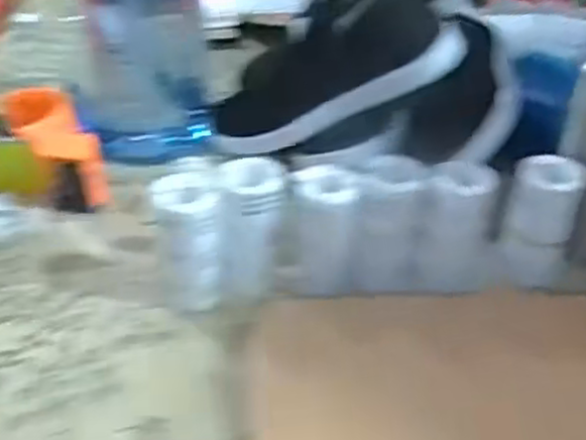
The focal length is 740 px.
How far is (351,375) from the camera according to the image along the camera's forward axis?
0.530 meters

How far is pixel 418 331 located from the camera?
54.5 cm

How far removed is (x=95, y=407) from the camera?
19.40 inches

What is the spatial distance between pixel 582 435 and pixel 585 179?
18.2 centimetres

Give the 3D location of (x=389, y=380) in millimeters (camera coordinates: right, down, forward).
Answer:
(69, 115, 533)

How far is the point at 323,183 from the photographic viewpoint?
535 millimetres

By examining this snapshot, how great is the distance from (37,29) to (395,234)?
2.131ft

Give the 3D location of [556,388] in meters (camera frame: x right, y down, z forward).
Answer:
(0.186, 0.119, 0.524)

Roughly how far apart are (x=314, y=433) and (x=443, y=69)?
1.033 ft

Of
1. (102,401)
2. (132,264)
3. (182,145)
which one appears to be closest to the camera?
(102,401)

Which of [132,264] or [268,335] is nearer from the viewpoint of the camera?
[268,335]

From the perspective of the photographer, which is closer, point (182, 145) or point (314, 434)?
point (314, 434)

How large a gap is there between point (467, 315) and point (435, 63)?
0.215m

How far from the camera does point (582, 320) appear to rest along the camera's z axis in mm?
529

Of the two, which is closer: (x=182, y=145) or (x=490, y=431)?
(x=490, y=431)

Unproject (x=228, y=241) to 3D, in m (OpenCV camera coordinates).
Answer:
(-0.047, 0.016, 0.546)

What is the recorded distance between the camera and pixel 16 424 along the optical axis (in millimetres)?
479

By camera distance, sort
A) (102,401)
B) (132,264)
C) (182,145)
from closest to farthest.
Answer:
(102,401) → (132,264) → (182,145)

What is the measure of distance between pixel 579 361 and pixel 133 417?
30.9cm

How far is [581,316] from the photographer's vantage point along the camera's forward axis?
530mm

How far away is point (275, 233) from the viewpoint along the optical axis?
0.558m

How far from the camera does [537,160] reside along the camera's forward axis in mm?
559

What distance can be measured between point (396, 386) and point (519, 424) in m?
0.089
